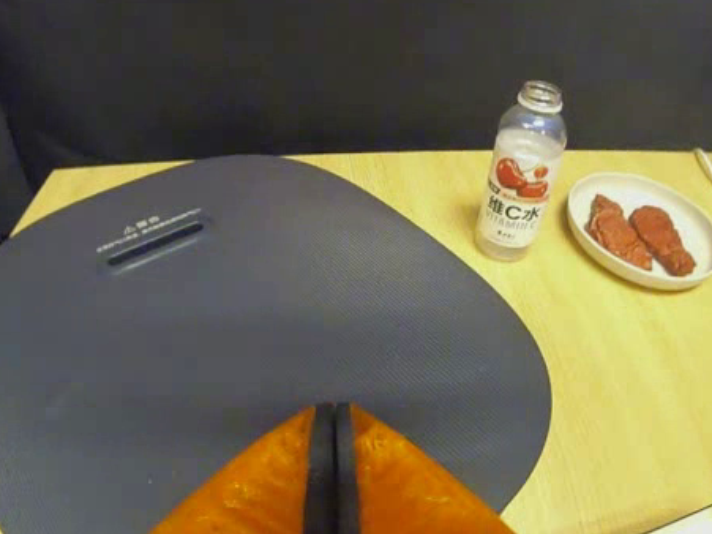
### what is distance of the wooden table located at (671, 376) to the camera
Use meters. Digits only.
0.377

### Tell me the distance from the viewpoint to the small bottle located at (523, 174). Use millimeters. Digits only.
420

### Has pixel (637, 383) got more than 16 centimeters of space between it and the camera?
Yes.

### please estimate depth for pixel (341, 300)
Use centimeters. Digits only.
19.9

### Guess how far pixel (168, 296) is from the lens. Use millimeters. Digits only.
196

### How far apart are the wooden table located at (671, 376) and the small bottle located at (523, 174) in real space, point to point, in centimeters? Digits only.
24.9

